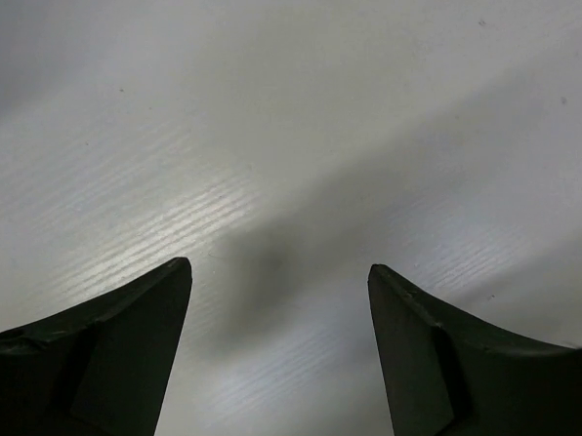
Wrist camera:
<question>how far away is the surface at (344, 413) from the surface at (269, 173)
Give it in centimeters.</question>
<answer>13.8 centimetres</answer>
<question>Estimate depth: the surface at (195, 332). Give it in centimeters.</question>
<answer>20.6 centimetres</answer>
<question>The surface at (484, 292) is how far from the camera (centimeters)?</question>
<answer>21.0 centimetres</answer>
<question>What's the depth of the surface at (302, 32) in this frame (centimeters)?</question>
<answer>20.6 centimetres</answer>
